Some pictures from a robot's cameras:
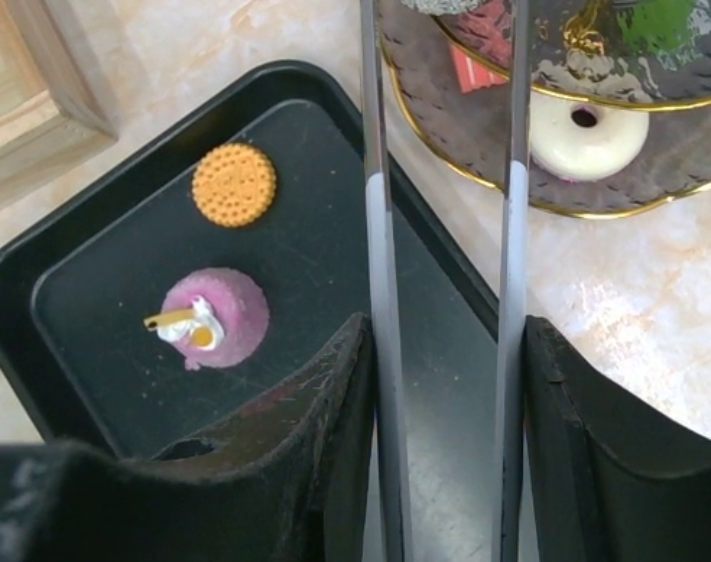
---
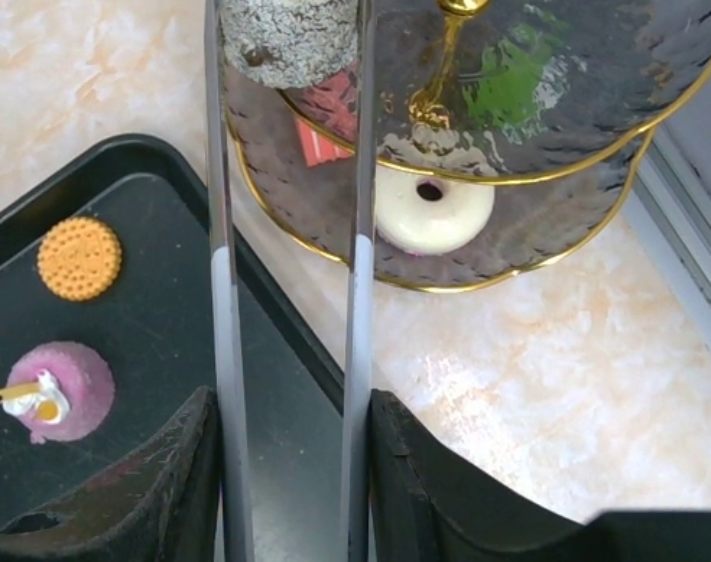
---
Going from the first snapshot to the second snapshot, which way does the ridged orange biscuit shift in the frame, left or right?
left
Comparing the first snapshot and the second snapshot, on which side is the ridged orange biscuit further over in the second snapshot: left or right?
left
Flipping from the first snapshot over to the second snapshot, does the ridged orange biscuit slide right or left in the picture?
left
